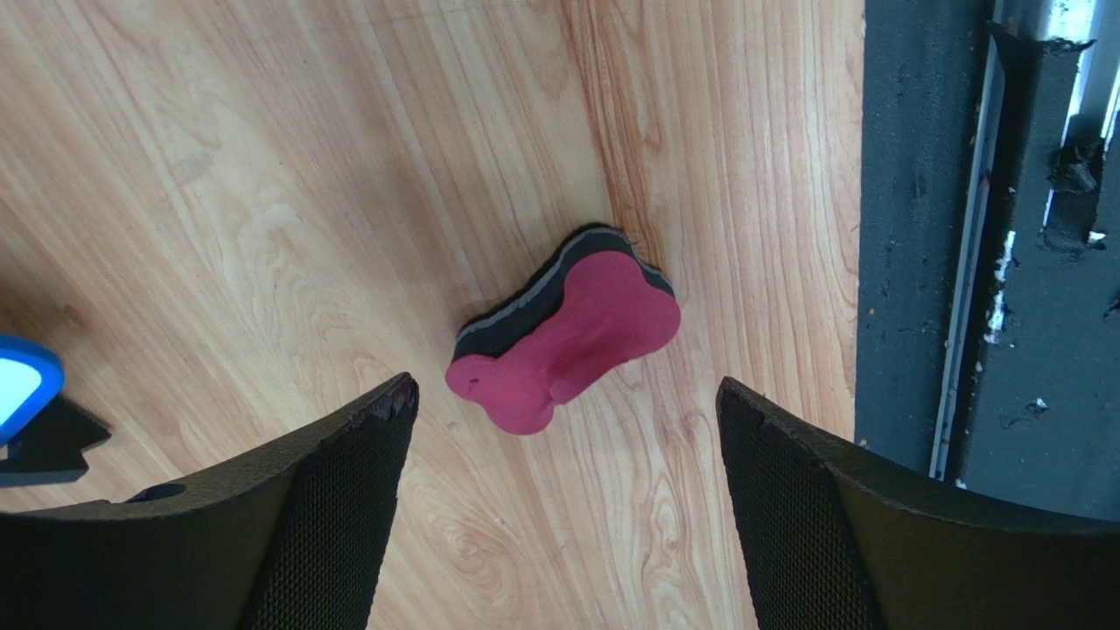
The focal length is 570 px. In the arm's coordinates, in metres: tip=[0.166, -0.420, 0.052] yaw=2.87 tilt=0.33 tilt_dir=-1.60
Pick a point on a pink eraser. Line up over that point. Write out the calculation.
Pink eraser: at (579, 321)
Where the gripper would land: (571, 351)
Offset right in the image ≈ 0.002 m
Offset up in the image ≈ 0.011 m
Image right, in the arm's axes = (cos(yaw), sin(yaw)) = (cos(2.87), sin(2.87)) = (-0.963, 0.268)
Image up, in the arm's axes = (-sin(yaw), cos(yaw)) = (-0.268, -0.963)
Move = offset right × image right + offset up × image up = 0.002 × (-0.963, 0.268) + 0.011 × (-0.268, -0.963) = (-0.005, -0.010) m
New position = tip + move = (0.166, -0.420) + (-0.005, -0.010) = (0.161, -0.430) m
Distance to move = √((-0.005)² + (-0.010)²) = 0.011 m
Lined up to begin with (within 0.02 m)? 0.011 < 0.02, so yes
